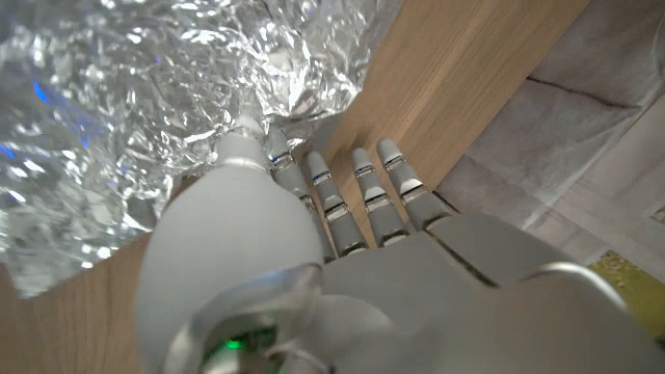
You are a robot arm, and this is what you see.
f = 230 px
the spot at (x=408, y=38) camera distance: 16.9 centimetres
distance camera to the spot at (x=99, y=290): 16.4 centimetres
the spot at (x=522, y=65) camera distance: 27.9 centimetres
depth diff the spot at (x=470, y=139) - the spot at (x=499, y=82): 5.5 centimetres
